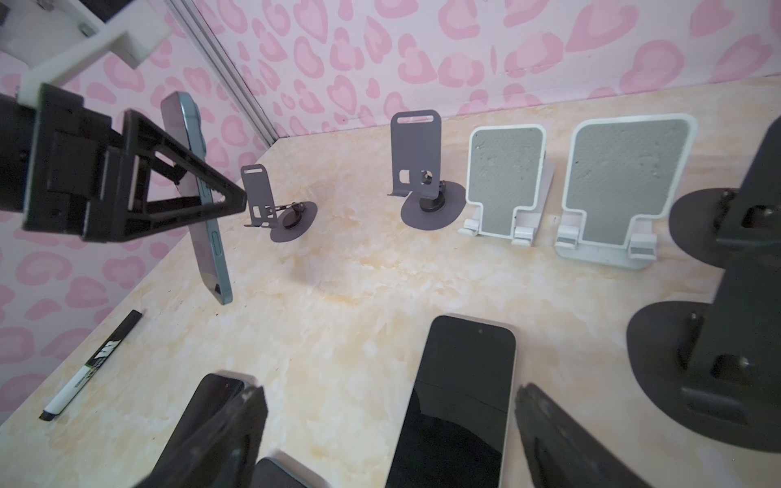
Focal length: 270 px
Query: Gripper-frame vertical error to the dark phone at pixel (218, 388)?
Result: 16 centimetres down
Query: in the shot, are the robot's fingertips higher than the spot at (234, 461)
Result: Yes
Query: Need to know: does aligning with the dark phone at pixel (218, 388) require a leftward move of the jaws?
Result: Yes
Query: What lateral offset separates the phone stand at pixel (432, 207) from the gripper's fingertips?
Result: 5 centimetres to the right
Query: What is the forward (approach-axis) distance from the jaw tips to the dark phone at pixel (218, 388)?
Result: Approximately 13 centimetres
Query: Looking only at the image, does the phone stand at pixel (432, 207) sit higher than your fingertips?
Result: Yes
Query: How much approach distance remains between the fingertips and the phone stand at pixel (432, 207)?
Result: Approximately 26 centimetres
